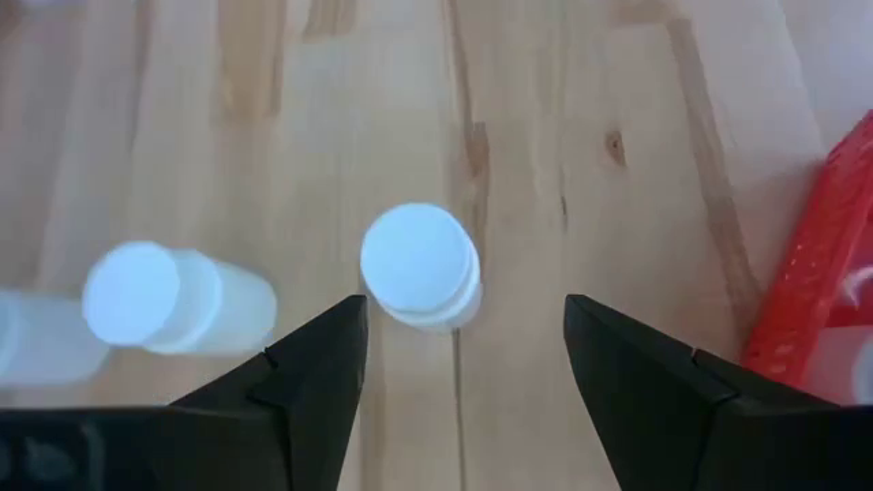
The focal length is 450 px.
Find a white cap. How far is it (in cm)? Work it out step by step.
Pixel: (134, 281)
Opposite edges: (114, 344), (147, 244)
Size in pixels = sqrt((147 - 114)**2 + (344 - 244)**2) = 105 px
Physical size ~ 3.5 cm
Distance = focal length * physical size / size in pixels = 450 * 3.5 / 105 = 15.0 cm
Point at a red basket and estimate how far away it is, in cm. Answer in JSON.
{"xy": [805, 308], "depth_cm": 14.3}
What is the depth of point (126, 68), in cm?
26.7
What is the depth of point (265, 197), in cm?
23.2
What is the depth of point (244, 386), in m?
0.063
